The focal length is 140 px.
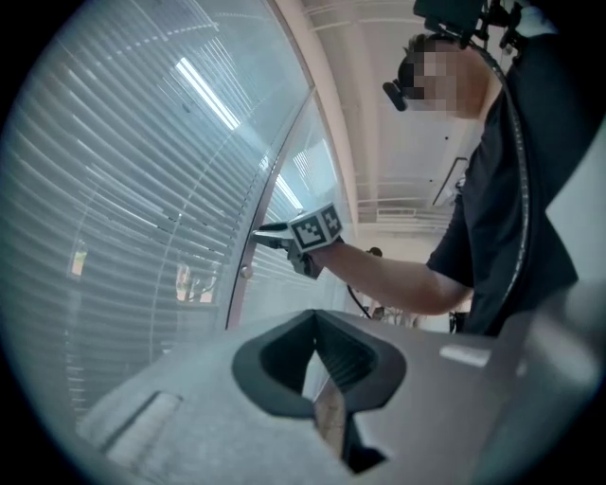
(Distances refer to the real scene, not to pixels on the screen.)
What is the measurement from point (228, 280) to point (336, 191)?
1.405 metres

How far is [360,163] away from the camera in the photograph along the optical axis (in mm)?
2733

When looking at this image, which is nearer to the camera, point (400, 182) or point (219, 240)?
point (219, 240)

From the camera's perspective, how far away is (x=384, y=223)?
3189mm

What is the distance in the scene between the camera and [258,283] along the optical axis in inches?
17.22

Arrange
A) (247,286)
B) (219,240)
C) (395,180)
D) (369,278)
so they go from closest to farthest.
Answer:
(369,278)
(219,240)
(247,286)
(395,180)

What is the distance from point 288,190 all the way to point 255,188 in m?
0.202

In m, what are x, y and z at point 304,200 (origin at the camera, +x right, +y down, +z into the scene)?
(-0.008, -0.214, 0.744)

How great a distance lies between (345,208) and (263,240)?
179.7 cm

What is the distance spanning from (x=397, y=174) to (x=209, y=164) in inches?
136.02

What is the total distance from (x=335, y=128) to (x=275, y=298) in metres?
1.762

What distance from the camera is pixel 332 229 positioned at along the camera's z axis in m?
0.259

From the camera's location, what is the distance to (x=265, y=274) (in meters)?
0.470

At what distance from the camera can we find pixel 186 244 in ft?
0.814

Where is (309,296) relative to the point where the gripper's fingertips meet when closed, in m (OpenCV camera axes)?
(0.012, 0.284, 0.708)

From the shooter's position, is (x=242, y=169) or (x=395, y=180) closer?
(x=242, y=169)

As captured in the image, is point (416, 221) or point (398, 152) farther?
point (416, 221)

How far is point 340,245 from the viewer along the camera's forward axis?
28.4 cm

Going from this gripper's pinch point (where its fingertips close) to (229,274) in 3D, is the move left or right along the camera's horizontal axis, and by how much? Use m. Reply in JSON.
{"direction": "left", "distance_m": 0.204}

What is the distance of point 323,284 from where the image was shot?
106.3 centimetres

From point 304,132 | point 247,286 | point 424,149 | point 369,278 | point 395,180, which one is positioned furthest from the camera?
point 395,180

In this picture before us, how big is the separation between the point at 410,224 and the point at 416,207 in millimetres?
659

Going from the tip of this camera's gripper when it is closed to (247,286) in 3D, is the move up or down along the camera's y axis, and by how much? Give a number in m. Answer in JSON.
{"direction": "down", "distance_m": 0.082}

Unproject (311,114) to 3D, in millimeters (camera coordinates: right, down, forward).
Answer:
(37, -897, 820)

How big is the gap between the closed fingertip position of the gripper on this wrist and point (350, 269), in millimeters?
180

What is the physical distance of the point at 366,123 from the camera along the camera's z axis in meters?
1.930

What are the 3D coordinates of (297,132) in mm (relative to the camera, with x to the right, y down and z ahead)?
(-42, -562, 637)
